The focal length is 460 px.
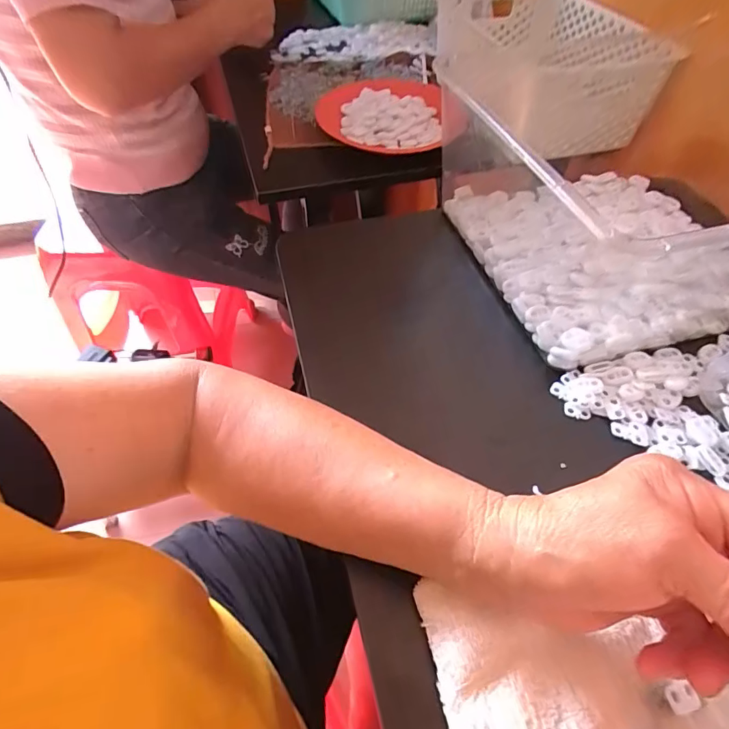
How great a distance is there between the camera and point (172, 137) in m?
0.767

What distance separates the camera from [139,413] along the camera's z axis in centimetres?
25.5

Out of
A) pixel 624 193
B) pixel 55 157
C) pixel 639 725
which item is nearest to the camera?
pixel 639 725

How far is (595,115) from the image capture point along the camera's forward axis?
21.90 inches

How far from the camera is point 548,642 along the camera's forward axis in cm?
23.7

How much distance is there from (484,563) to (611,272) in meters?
0.317

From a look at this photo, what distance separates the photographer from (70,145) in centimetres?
67.8

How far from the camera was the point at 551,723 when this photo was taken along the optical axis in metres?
0.217

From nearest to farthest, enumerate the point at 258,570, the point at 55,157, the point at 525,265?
the point at 525,265, the point at 258,570, the point at 55,157

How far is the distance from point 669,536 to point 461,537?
0.084 m

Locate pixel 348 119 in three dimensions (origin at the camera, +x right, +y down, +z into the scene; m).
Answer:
(-0.022, -0.334, 0.623)

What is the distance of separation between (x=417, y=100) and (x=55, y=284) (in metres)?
0.743

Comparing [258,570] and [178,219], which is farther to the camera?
[178,219]

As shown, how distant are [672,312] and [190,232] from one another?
2.333 ft

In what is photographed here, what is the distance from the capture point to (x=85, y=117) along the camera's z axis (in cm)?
64.7

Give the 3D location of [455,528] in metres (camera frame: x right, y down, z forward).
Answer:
(0.043, 0.078, 0.218)

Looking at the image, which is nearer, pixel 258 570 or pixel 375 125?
pixel 258 570

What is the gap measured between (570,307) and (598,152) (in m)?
0.330

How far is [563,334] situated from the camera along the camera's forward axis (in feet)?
1.219

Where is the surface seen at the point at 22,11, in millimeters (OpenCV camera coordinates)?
(-355, -365, 474)

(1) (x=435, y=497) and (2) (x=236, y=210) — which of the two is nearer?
(1) (x=435, y=497)

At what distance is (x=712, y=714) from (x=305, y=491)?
0.228 meters

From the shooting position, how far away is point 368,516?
0.239 m
